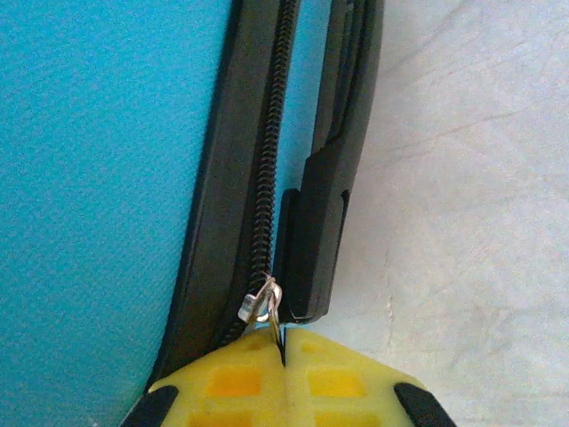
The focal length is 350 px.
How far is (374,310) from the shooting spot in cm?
16.6

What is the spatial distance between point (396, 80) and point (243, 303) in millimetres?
154

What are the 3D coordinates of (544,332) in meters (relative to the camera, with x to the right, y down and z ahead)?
(0.103, 0.046, 0.136)

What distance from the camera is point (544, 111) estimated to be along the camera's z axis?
152mm

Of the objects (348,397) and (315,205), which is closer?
(348,397)

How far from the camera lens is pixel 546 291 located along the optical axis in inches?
5.43

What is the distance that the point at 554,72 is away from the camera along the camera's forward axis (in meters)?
0.154

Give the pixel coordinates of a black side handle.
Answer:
[324,223]

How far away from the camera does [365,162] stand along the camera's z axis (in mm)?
184

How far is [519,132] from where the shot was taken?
0.155m

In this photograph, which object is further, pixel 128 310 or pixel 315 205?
pixel 315 205

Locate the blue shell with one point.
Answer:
[98, 178]

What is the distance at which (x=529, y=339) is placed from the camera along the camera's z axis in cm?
13.7

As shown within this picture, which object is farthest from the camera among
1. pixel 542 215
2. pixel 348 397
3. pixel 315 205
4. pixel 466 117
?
pixel 466 117

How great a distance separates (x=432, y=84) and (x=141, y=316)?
6.81 inches

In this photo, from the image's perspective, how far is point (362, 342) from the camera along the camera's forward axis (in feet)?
0.542

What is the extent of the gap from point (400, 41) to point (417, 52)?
13 mm

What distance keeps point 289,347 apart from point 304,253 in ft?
0.093

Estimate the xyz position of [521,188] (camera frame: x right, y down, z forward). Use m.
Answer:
(0.104, -0.011, 0.150)
